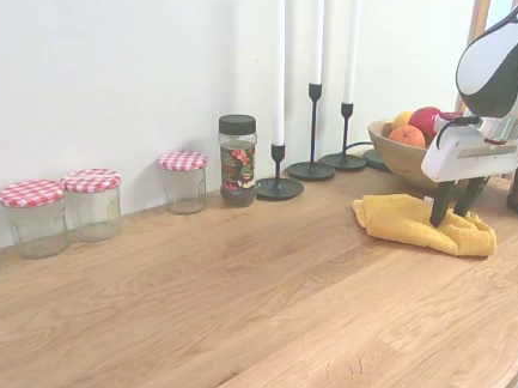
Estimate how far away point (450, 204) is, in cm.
74.6
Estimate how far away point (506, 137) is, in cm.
66.2
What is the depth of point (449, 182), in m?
0.721
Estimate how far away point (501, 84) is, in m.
0.508
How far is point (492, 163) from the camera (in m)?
0.727
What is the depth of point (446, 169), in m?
0.673
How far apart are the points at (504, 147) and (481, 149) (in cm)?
5.6
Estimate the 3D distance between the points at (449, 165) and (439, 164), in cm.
1.9
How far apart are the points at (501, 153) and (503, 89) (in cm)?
23.6
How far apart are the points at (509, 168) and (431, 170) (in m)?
0.174
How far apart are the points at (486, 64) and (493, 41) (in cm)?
2.5
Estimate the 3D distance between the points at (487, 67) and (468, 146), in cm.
17.3
